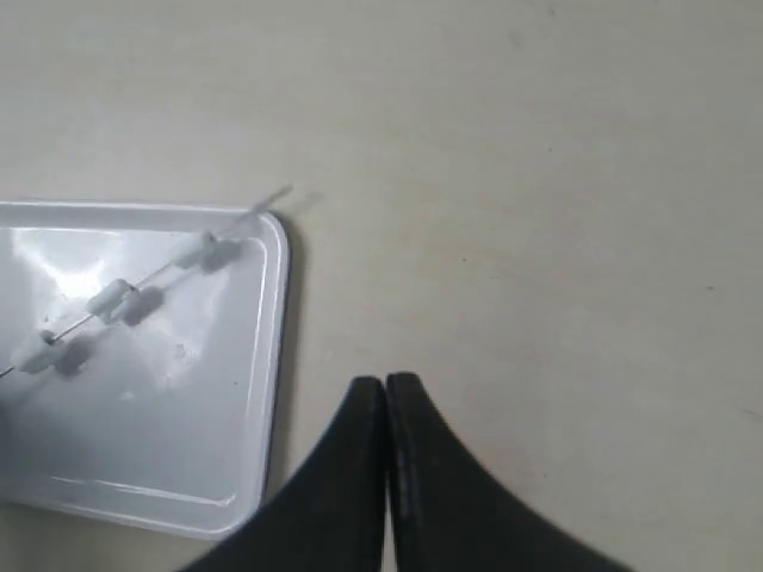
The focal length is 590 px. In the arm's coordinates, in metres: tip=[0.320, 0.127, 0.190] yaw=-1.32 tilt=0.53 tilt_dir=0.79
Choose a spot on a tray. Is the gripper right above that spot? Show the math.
Tray: at (179, 453)
Where the gripper would land: (484, 358)
Gap right in the picture ~ -0.183 m
Gap up in the picture ~ -0.064 m
Picture right, in the arm's axes = (cos(yaw), sin(yaw)) = (cos(-1.32), sin(-1.32)) = (0.248, -0.969)
Picture up, in the arm's axes = (-sin(yaw), cos(yaw)) = (0.969, 0.248)
Move = gap right * picture right + gap up * picture up = -0.183 * (0.248, -0.969) + (-0.064) * (0.969, 0.248) = (-0.107, 0.161) m
New position = tip + move = (0.320, 0.127) + (-0.107, 0.161) = (0.213, 0.288) m
Distance to move = sqrt((-0.107)**2 + 0.161**2) = 0.193 m
Lined up (within 0.02 m)? 0.193 >= 0.02, so no
